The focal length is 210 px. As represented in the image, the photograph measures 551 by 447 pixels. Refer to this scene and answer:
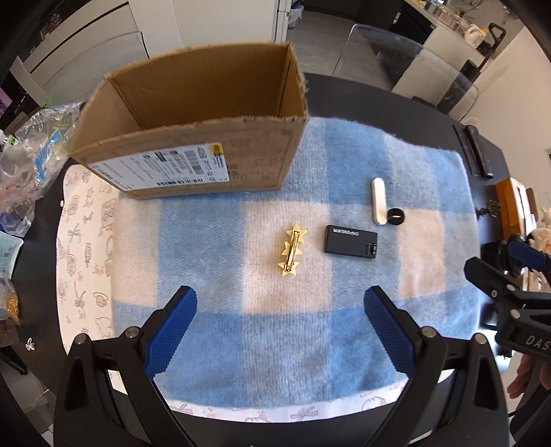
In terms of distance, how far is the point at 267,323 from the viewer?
21.2 cm

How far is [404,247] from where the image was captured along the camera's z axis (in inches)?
9.59

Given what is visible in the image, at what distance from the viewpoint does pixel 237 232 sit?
0.23 meters

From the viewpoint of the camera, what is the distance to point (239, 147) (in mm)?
144

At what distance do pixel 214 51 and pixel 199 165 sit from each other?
0.11 metres

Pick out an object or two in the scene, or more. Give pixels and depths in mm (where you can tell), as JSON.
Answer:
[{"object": "small black ring", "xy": [396, 217]}, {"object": "open cardboard box", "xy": [193, 161], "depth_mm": 153}, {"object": "printed cloth", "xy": [85, 257]}, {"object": "white oblong stick", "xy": [378, 200], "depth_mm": 245}, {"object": "blue-and-cream checked blanket", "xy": [241, 323], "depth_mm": 210}, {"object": "gold star hair clip", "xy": [292, 251], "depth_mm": 223}]

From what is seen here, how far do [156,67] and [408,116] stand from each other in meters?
0.43

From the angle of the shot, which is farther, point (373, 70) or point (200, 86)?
point (373, 70)

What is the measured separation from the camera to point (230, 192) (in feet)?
0.77

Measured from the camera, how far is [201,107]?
0.688 ft

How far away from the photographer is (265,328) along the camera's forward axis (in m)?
0.21

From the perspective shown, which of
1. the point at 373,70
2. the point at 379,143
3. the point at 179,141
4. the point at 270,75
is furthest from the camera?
the point at 373,70

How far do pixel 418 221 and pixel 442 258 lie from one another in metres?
0.07

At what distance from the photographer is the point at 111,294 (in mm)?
190

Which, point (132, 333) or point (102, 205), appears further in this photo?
point (102, 205)

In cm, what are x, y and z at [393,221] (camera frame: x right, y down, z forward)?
(14.3, -0.8, 24.0)

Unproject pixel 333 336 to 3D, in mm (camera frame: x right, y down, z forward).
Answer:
(61, 125, 214)

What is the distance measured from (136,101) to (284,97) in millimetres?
169
